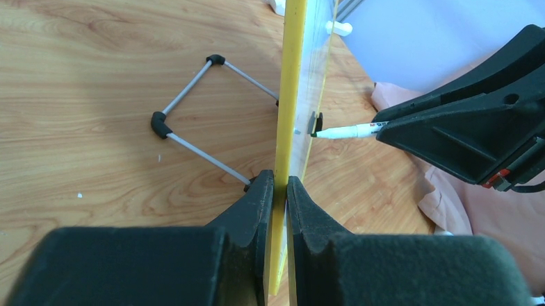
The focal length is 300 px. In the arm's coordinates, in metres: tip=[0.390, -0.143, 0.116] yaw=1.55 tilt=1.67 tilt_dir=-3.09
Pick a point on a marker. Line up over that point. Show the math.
Marker: at (346, 130)
Spot straight below the gripper: (185, 257)
Gap right in the picture ≈ 0.052 m
Gap up in the picture ≈ 0.068 m
Picture right, in the arm's axes = (cos(yaw), sin(yaw)) = (cos(1.55), sin(1.55)) = (0.021, 1.000)
Picture up, in the arm's axes = (-sin(yaw), cos(yaw)) = (-1.000, 0.021)
Move = gap right × picture right + gap up × picture up = 0.052 × (0.021, 1.000) + 0.068 × (-1.000, 0.021) = (-0.067, 0.053) m
Goal = tip + move = (0.390, -0.143) + (-0.067, 0.053) = (0.323, -0.090) m
Distance to move = √((-0.067)² + 0.053²) = 0.085 m
Lined up before the move (within 0.02 m)? 0.085 ≥ 0.02, so no
